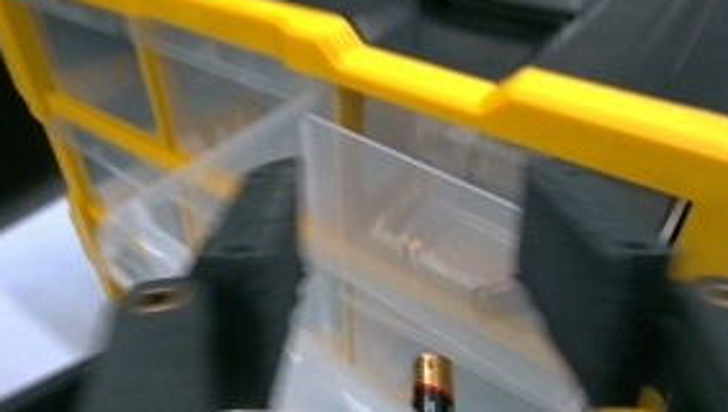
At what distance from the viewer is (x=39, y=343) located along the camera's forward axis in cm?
47.2

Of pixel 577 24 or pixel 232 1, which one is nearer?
pixel 577 24

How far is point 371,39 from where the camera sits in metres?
0.20

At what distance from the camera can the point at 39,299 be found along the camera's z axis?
509mm

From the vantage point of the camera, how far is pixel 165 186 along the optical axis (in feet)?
0.51

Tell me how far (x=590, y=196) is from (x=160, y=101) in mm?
246

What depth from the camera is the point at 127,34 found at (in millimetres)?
255

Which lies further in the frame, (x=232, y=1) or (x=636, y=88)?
(x=232, y=1)

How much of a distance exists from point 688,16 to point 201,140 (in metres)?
0.22

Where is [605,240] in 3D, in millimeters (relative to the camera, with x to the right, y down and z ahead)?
(32, 5, 74)

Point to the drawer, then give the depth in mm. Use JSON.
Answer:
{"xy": [425, 233], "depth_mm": 183}

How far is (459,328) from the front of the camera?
19.9 cm

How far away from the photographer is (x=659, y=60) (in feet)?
0.54

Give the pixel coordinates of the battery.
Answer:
(430, 392)

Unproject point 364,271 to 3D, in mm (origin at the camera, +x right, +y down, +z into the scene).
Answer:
(0, 25, 218)

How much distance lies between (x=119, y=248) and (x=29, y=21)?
261 mm

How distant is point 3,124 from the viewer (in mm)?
1285

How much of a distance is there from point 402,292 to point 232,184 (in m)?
0.07

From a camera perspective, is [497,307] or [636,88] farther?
[497,307]
